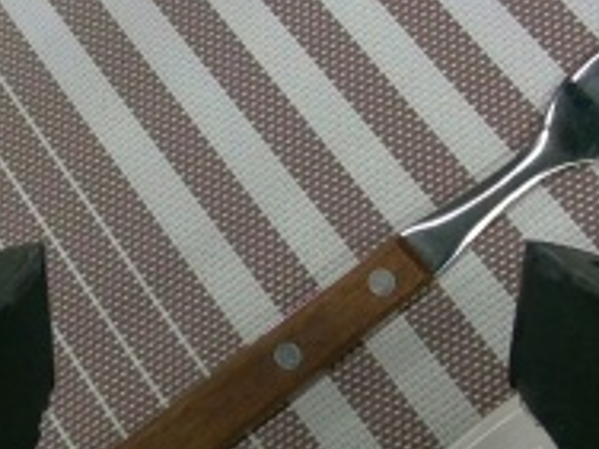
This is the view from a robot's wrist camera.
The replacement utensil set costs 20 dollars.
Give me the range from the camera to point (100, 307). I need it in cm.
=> 17.3
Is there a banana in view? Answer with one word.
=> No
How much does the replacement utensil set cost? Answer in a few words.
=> 20 dollars
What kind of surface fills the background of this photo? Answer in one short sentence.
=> It is a woven, striped fabric-like surface.
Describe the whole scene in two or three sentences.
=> A metal utensil with a brown wooden handle and two round rivets lies diagonally on a woven mat with pale and brownish stripes. Dark gripper fingers show at the left and right edges. Part of a white object is visible at the bottom right.
